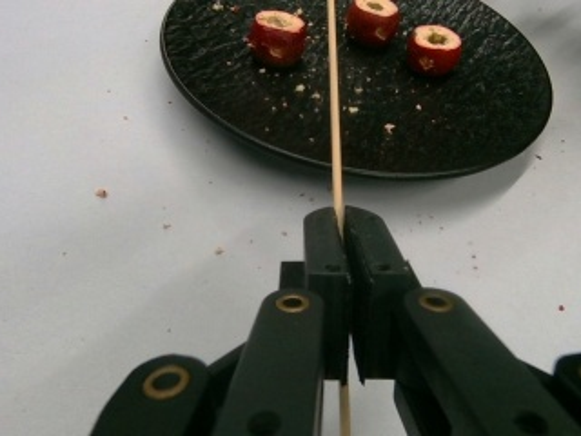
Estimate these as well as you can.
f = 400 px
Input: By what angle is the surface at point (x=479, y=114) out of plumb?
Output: roughly 75 deg
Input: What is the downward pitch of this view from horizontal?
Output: roughly 53 deg
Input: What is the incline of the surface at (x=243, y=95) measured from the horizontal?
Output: roughly 16 deg
